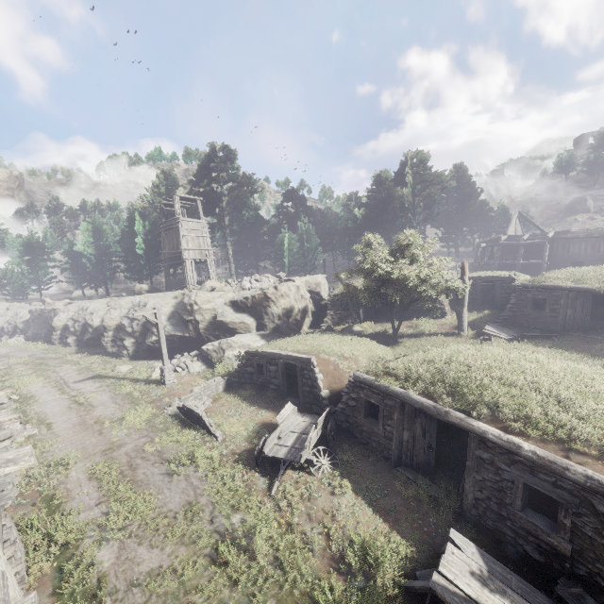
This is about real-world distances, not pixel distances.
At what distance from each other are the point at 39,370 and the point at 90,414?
11146 mm

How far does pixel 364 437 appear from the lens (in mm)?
12109

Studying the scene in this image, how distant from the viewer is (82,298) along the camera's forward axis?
1681 inches

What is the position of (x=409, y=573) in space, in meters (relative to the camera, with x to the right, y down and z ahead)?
(2.62, 6.63, 7.38)

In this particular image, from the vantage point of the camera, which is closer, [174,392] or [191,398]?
[191,398]

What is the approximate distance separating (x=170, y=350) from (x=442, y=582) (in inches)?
841

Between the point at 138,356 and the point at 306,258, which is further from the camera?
the point at 306,258

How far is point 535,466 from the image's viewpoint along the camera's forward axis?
7.26 meters

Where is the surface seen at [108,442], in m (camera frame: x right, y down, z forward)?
(-8.22, 5.94, 12.80)

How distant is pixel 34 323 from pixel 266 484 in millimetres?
39255

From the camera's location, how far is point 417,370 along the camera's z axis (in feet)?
37.3

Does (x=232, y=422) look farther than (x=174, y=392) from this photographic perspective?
No

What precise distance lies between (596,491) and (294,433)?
859cm

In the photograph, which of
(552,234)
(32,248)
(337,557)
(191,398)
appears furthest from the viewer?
(32,248)

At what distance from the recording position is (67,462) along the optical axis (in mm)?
11516

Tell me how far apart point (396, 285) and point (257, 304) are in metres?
10.0

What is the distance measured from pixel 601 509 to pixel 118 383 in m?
21.7

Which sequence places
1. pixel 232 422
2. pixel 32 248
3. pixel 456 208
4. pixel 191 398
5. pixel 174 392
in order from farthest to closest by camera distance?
1. pixel 456 208
2. pixel 32 248
3. pixel 174 392
4. pixel 191 398
5. pixel 232 422

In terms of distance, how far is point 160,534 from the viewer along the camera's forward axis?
8.51 meters

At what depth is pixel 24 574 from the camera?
22.3ft

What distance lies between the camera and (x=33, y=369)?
22375 millimetres

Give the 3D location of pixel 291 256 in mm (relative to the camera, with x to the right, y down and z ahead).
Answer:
(-1349, -5688, 37531)

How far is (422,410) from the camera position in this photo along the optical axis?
9.80m
